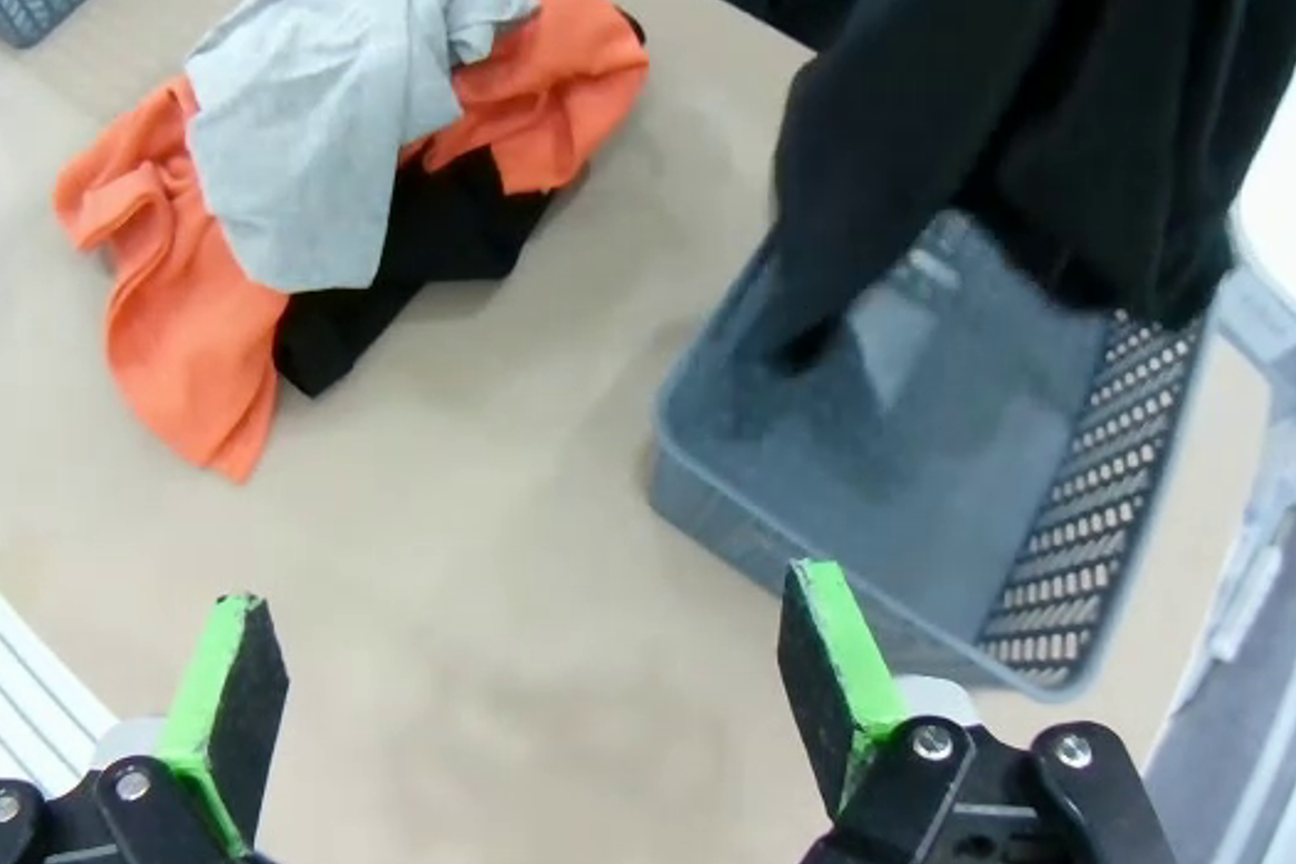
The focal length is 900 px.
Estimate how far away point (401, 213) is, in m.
0.48
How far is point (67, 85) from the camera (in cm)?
55.6
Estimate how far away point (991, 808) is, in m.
0.09
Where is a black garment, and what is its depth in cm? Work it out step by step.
Location: (457, 230)
Endpoints: (307, 393), (497, 173)
Span in the image = sqrt((497 - 307)^2 + (393 - 173)^2) = 291 px
True span ≈ 16.1 cm
Depth = focal length * true span / span in the image = 900 * 16.1 / 291 = 49.8 cm
